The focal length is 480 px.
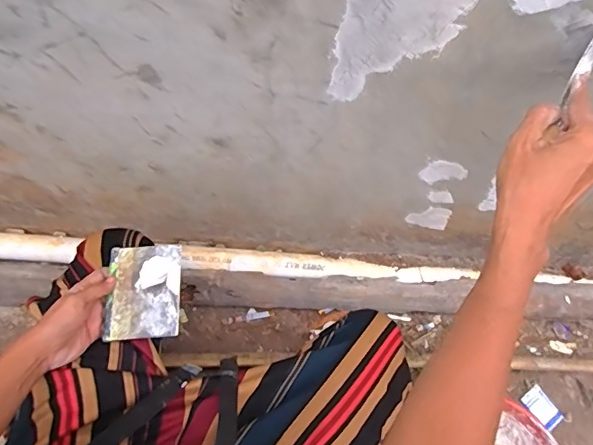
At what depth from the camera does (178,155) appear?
0.613 meters

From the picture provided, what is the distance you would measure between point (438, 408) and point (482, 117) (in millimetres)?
315

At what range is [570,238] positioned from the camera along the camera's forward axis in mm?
754

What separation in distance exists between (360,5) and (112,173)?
422 millimetres

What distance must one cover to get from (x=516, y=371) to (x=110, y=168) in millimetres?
716

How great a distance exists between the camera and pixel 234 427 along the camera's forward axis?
552mm

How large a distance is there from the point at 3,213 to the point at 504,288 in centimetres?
79.2

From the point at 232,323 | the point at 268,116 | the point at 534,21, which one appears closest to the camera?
the point at 534,21

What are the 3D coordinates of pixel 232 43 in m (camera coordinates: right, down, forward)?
(-0.059, -0.166, 0.443)

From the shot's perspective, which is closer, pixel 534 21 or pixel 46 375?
pixel 534 21

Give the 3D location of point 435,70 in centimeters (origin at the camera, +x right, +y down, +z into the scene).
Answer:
(13.2, -14.5, 45.7)

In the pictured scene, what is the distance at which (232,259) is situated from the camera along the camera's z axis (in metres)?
0.848

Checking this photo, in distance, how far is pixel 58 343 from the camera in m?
0.531

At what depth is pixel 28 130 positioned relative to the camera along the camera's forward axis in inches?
23.19

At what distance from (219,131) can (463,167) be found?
1.002 feet

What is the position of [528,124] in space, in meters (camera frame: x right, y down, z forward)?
(0.183, -0.077, 0.377)

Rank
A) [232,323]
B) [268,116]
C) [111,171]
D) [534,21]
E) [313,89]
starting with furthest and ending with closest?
1. [232,323]
2. [111,171]
3. [268,116]
4. [313,89]
5. [534,21]

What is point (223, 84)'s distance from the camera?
0.495 metres

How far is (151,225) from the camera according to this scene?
31.54 inches

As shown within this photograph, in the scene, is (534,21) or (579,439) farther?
(579,439)

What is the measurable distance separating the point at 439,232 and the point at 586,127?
16.57 inches

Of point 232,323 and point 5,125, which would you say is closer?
point 5,125

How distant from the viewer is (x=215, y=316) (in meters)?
0.858
